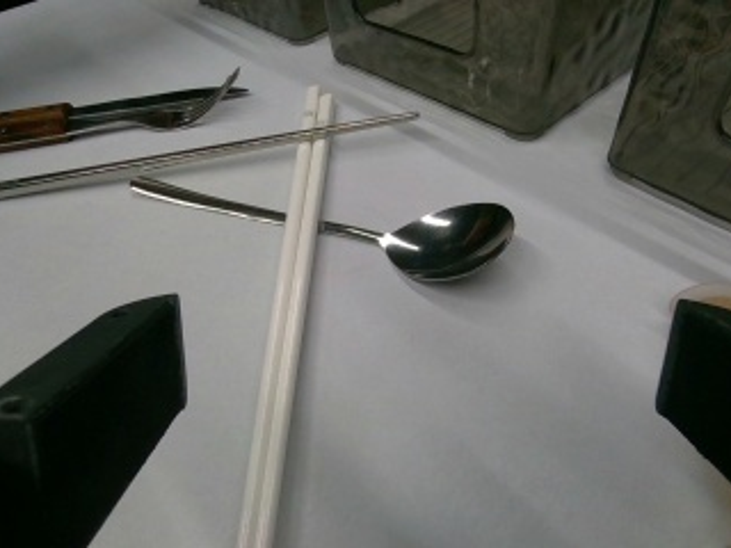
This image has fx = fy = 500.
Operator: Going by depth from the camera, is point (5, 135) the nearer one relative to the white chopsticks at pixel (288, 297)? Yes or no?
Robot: No
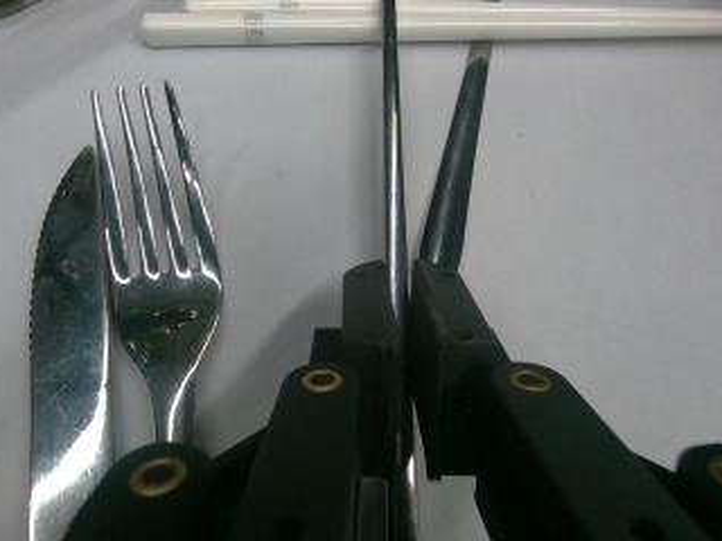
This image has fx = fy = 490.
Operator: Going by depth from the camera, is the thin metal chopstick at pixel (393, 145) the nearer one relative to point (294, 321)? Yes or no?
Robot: No
